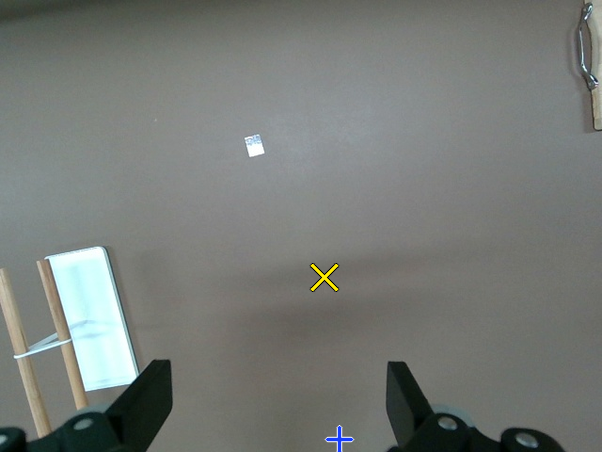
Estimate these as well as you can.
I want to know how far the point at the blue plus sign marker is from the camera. About 0.614 metres.
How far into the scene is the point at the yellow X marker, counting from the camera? About 0.582 metres.
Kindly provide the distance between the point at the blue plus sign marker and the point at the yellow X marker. About 0.282 metres.
